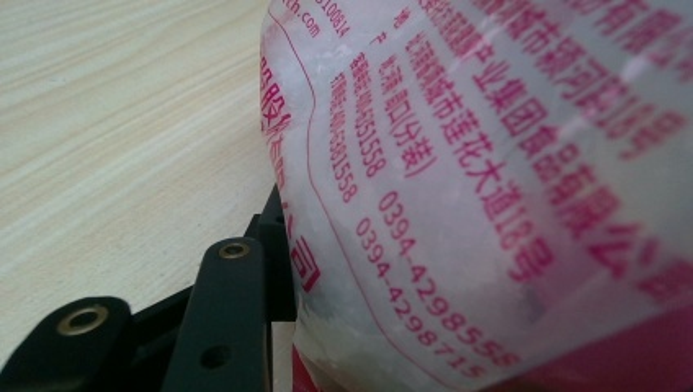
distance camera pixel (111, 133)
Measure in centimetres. Looks like 13.4 centimetres.
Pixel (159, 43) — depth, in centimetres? It's about 16.8 centimetres away.
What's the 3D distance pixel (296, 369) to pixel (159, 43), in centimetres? About 16.1 centimetres apart.
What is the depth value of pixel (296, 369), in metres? Around 0.084 metres.
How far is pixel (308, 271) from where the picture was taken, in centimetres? I'd estimate 7.5 centimetres.
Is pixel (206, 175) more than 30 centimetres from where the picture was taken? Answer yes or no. No.
